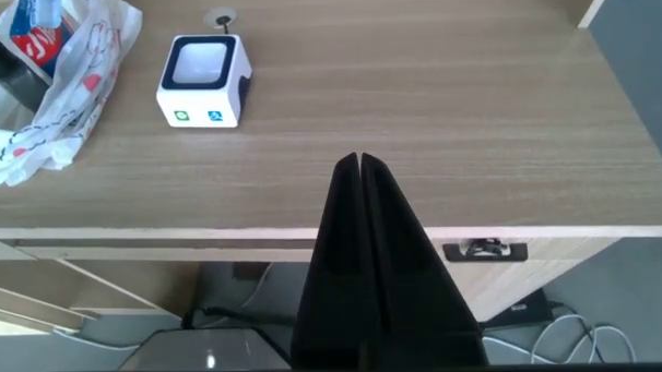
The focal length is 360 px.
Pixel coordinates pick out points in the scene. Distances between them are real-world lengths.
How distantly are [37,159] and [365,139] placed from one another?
0.409 metres

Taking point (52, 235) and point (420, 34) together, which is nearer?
point (52, 235)

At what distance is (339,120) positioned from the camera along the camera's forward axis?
1.582 feet

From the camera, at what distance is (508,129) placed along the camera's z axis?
0.463m

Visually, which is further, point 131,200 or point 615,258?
point 615,258

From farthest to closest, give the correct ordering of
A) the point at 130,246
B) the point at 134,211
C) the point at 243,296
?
the point at 243,296 > the point at 130,246 > the point at 134,211

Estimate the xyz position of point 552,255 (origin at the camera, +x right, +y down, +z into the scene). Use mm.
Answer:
(325, 103, 526)

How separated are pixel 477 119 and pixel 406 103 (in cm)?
9.6

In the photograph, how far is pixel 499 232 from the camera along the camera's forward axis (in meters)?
0.409

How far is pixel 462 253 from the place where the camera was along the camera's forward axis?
50.0 centimetres

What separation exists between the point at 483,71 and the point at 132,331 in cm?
111.5

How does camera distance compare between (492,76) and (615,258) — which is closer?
(492,76)

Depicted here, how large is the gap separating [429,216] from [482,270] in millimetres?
274

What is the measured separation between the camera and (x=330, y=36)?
1.883 ft

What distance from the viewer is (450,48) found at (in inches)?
21.54

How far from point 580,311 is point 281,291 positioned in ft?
2.888

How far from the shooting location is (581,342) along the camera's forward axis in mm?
1013

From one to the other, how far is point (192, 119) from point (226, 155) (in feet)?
0.226

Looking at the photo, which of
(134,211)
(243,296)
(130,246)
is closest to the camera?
(134,211)

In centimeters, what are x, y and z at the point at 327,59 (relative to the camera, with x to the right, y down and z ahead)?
(-0.6, -19.4, 54.6)

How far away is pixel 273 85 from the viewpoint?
1.713 ft

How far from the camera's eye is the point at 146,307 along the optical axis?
1038 millimetres

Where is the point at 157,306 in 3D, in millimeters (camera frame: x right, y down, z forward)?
(-445, 309, 910)
